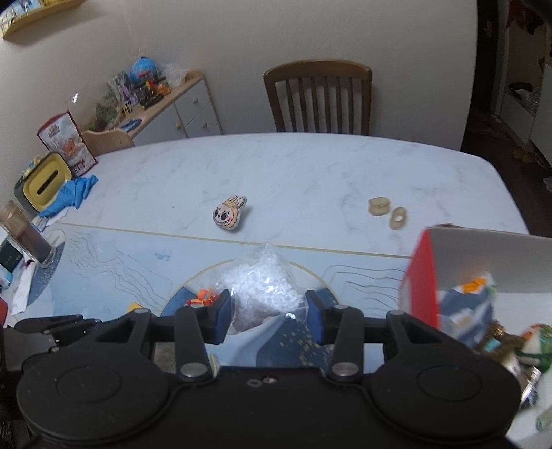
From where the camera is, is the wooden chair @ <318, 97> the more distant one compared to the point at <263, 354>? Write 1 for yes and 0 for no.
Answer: 1
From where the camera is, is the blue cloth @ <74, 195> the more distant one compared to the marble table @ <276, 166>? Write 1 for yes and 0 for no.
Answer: 1
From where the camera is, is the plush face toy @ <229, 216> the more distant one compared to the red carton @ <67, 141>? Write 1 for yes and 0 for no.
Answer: 0
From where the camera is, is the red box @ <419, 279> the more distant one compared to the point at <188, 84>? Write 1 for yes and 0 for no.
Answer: 0
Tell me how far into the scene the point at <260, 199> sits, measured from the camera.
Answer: It's roughly 42.5 cm from the lens.
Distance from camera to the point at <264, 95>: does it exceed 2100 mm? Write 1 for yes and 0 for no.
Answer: 0
